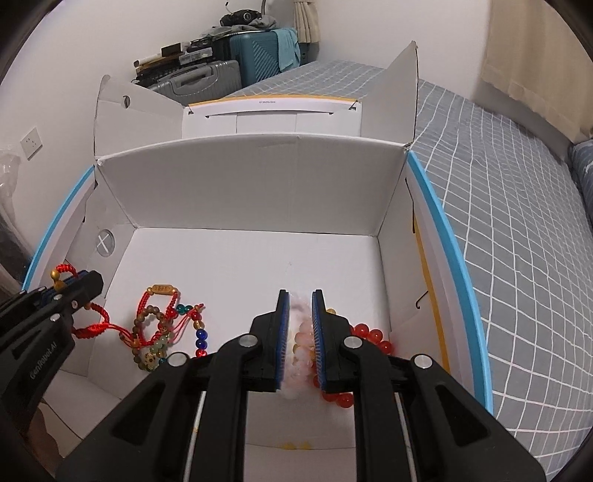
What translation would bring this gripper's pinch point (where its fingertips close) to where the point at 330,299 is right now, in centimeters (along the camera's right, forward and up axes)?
(2.5, 8.2, -1.9)

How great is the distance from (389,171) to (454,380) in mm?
174

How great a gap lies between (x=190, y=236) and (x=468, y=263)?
35.0 cm

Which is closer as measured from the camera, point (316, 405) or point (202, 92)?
point (316, 405)

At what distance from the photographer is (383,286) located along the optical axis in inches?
8.60

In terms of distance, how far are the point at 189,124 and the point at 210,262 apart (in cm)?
31.0

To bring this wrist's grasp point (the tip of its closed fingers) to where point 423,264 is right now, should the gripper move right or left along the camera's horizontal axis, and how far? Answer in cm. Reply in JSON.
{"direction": "right", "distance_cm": 8.0}

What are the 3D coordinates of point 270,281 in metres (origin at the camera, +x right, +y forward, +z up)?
(-0.032, 0.221, -0.040)

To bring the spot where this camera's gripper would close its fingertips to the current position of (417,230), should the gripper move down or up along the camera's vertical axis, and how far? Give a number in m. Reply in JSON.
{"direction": "up", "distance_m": 0.044}

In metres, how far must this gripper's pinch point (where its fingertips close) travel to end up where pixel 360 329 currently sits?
0.08

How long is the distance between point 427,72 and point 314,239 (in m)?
1.08

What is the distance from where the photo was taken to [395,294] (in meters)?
0.19

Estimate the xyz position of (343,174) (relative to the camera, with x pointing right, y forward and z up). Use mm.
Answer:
(36, 193, 58)

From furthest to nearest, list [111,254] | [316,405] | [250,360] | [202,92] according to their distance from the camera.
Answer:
[202,92], [111,254], [316,405], [250,360]

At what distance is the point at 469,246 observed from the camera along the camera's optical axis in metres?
0.25

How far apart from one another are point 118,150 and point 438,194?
1.563ft

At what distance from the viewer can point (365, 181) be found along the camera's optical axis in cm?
19.7

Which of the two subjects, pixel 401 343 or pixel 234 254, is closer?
pixel 401 343

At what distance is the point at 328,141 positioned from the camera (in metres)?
0.17

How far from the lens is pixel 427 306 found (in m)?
0.13

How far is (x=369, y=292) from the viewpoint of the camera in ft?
0.70

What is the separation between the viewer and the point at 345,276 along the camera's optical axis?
225 millimetres

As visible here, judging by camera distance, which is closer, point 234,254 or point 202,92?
point 234,254

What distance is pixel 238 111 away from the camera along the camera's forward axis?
35.8 centimetres

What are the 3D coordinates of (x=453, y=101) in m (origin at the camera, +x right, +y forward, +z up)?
(0.625, 0.665, 0.582)

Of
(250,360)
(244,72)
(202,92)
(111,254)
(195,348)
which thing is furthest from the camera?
(244,72)

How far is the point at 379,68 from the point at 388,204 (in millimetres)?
1036
